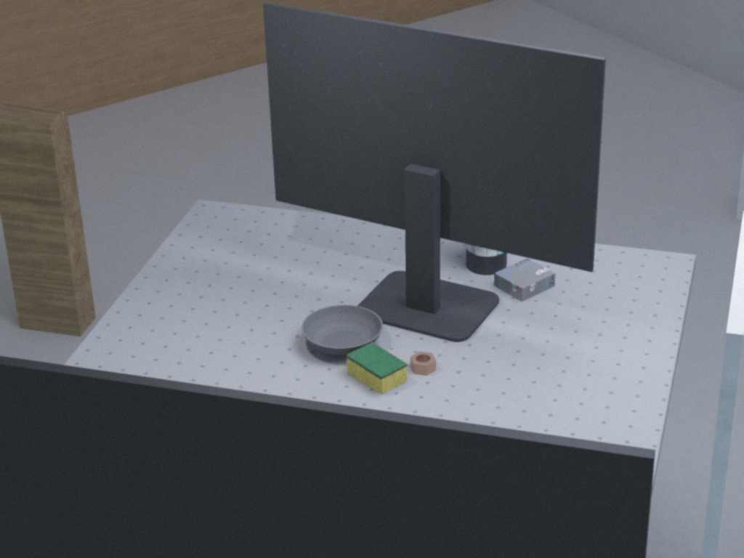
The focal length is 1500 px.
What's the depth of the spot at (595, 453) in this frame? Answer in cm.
198
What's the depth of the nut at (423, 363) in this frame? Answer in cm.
247
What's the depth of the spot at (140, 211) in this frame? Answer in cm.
489
